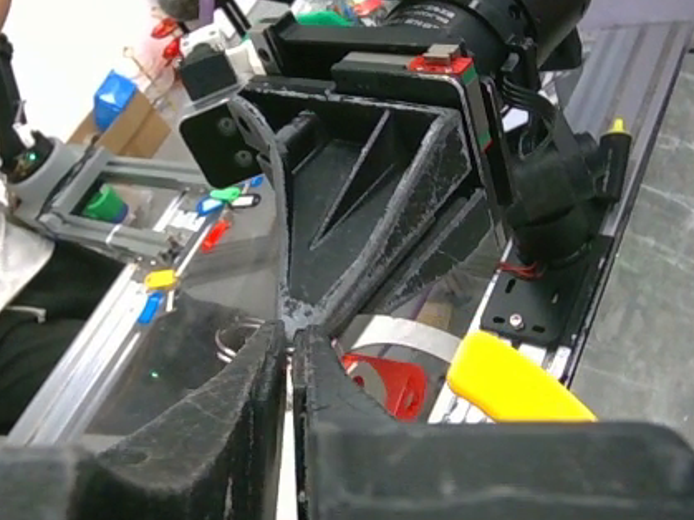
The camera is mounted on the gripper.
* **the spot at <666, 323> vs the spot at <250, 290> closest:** spot at <666, 323>
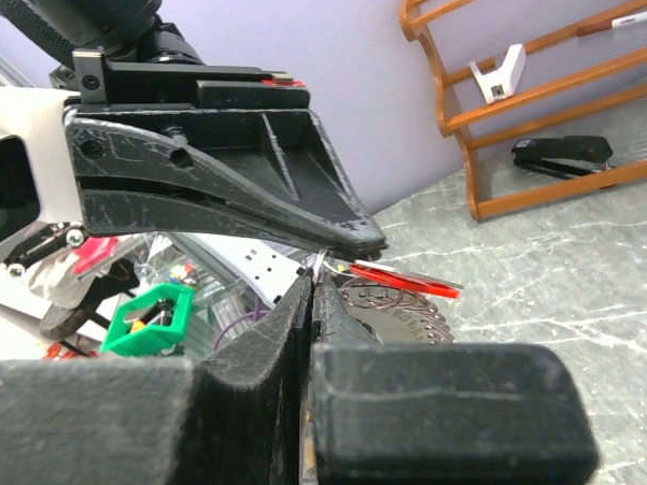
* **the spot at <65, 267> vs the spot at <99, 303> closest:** spot at <65, 267>
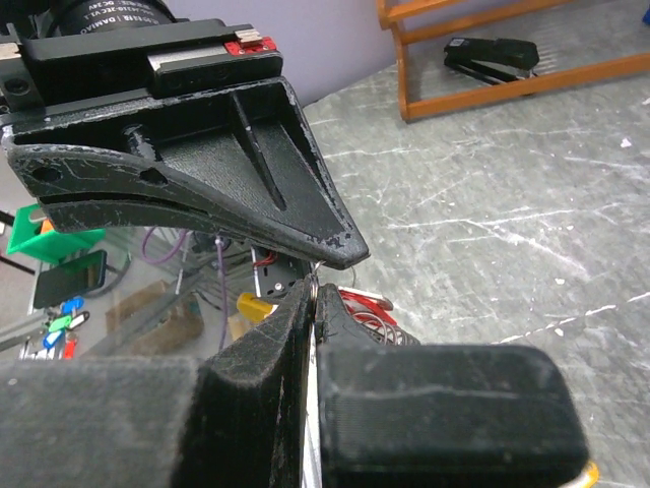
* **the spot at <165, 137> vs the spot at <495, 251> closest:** spot at <165, 137>
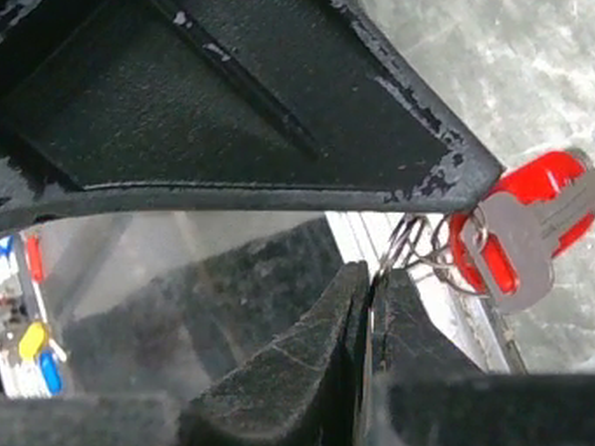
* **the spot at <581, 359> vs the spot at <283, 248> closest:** spot at <581, 359>
